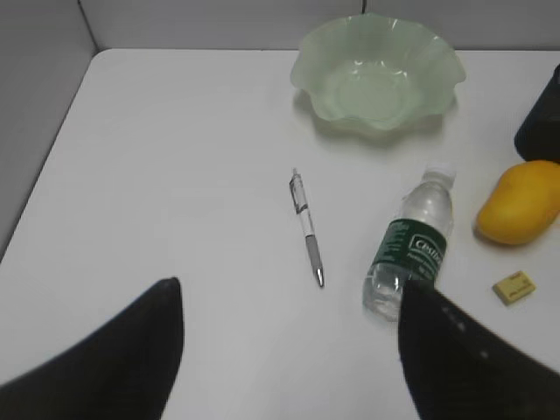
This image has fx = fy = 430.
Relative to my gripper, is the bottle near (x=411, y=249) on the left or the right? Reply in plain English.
Easy: right.

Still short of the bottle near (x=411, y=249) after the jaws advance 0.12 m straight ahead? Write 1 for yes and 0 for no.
1

